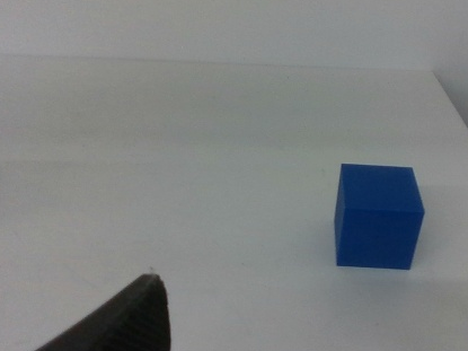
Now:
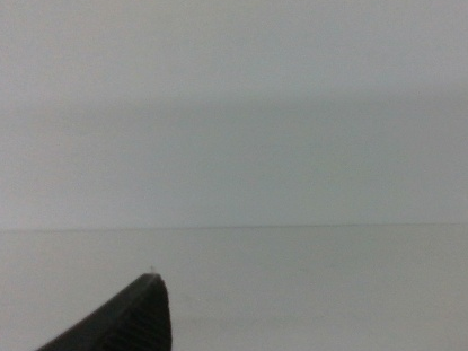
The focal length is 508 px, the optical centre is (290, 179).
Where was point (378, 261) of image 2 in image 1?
[287, 91]
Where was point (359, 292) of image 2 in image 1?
[265, 114]
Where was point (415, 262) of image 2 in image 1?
[325, 93]
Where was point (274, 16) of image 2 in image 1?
out of view
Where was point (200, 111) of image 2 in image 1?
out of view
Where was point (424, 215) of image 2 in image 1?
[337, 54]
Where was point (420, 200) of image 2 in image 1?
[334, 36]
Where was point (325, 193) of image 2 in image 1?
[234, 22]
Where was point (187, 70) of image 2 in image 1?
out of view
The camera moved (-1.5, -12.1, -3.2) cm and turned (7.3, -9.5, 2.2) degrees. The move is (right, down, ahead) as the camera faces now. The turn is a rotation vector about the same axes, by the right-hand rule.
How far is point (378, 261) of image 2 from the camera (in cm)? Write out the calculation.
Match in image 1: (287, 91)
Lens distortion: small
Corrected for the turn = (287, 91) rotated by (-7.3, 9.5, -2.2) degrees = (369, 155)
Disparity in y = 155 - 261 = -106 px
Pixels from centre = 155 - 179 = -24 px
Depth = (focal length * move down - pixels from centre * move ahead) / disparity = (508 * (-12.1) - (-24) * (-3.2)) / (-106) = (-6146.8 - 76.8) / (-106) = -6223.6 / (-106) = 58.7 cm
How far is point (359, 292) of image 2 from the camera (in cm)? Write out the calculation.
Match in image 1: (265, 114)
Lens distortion: small
Corrected for the turn = (265, 114) rotated by (-7.3, 9.5, -2.2) degrees = (348, 178)
Disparity in y = 178 - 292 = -114 px
Pixels from centre = 178 - 179 = -1 px
Depth = (focal length * move down - pixels from centre * move ahead) / disparity = (508 * (-12.1) - (-1) * (-3.2)) / (-114) = (-6146.8 - 3.2) / (-114) = -6150 / (-114) = 53.9 cm
